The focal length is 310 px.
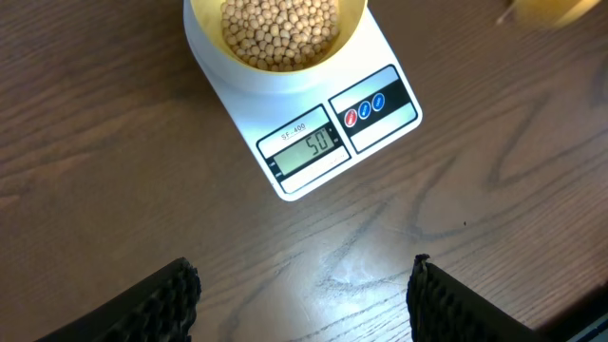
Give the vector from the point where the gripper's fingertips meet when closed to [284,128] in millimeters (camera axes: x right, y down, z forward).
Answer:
(-18, -70, 170)

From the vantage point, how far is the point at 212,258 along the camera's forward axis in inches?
11.14

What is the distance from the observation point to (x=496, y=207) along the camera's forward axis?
30.4cm

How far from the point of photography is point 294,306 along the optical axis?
28.9 cm

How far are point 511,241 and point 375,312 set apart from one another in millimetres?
153

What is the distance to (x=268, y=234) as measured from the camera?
28.7 cm

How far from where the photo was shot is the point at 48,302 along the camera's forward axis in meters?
0.27

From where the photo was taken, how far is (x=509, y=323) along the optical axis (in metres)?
0.06

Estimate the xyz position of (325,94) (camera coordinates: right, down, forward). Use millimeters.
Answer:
(16, -67, 267)

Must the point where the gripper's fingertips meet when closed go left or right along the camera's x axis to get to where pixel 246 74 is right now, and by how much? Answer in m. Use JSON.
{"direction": "left", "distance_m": 0.040}

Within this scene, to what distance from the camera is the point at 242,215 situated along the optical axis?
0.28 m

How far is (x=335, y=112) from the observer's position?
270 millimetres

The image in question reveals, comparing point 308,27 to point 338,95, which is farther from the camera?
point 338,95

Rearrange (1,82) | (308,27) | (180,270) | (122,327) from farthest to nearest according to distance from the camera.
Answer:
(1,82), (308,27), (180,270), (122,327)

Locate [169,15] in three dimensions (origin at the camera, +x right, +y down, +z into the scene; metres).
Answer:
(-0.124, -0.142, 0.278)

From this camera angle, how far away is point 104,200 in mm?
275

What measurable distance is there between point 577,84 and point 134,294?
0.41 m

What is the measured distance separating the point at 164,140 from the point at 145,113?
0.096 ft

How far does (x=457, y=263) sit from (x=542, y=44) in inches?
9.28

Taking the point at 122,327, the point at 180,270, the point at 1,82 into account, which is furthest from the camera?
the point at 1,82

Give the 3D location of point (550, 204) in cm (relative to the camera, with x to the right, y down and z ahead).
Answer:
(24.7, 3.4, 30.9)

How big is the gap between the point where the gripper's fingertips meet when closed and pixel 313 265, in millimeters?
203

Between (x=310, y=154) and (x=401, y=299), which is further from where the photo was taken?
(x=401, y=299)

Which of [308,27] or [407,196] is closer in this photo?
[308,27]

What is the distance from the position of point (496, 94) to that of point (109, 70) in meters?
0.37

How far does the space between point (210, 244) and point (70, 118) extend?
0.550ft

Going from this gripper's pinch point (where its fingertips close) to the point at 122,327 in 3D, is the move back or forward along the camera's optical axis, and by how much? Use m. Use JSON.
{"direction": "back", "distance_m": 0.034}
